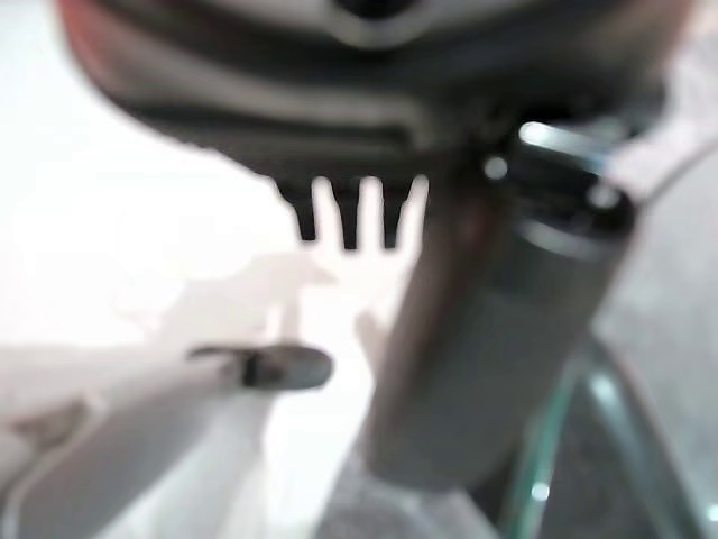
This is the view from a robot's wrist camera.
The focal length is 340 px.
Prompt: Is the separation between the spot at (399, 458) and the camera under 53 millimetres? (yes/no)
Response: No.

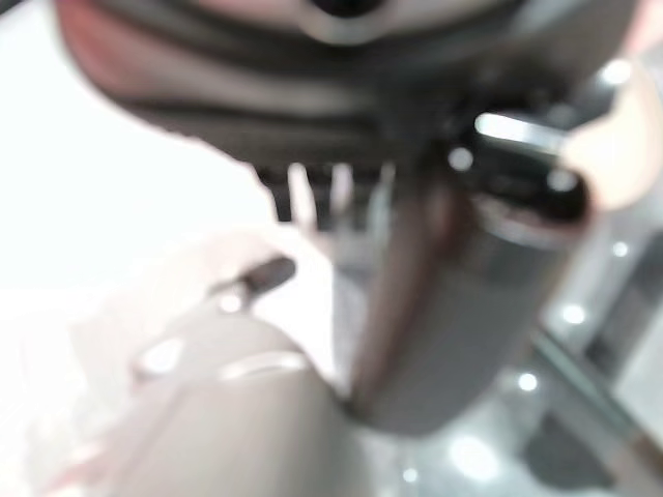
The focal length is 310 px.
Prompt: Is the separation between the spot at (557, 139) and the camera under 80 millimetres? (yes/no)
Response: Yes.

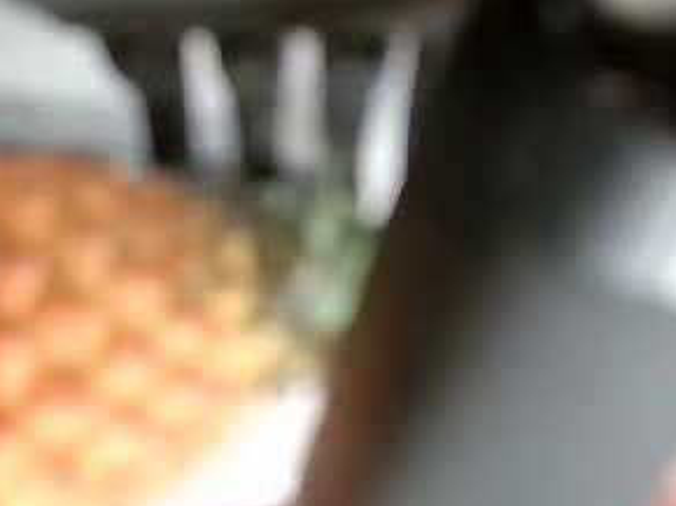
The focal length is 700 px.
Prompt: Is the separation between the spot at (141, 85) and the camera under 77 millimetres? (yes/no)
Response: No.

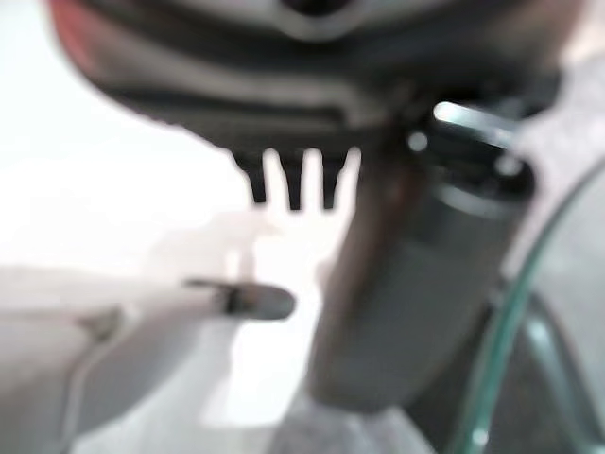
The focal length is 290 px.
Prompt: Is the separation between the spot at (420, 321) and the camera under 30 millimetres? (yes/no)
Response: No.

